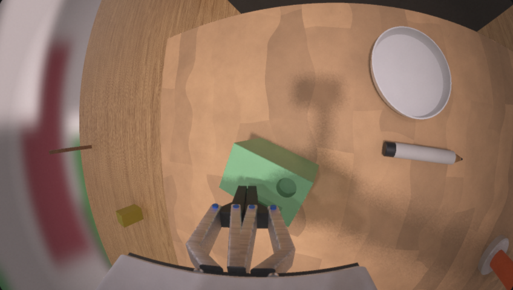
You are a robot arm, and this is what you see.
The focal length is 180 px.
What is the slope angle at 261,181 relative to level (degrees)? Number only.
0
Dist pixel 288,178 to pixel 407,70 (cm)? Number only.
20.5
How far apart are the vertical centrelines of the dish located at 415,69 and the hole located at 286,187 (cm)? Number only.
20.1
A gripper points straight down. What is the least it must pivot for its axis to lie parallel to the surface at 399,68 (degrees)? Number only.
90
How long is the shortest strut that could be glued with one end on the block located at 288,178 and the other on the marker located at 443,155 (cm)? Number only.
8.5
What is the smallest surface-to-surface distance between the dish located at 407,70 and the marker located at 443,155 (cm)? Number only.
3.2
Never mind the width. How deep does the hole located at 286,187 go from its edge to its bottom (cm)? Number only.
1.1
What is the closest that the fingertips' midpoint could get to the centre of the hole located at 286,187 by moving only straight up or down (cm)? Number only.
3.1
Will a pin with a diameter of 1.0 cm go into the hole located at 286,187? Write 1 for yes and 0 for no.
1
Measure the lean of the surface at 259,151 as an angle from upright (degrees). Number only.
1
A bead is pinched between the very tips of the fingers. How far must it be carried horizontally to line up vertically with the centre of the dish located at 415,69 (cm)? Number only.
22.6
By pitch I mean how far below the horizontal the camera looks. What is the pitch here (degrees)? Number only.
66
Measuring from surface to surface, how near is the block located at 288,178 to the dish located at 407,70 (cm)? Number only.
11.7
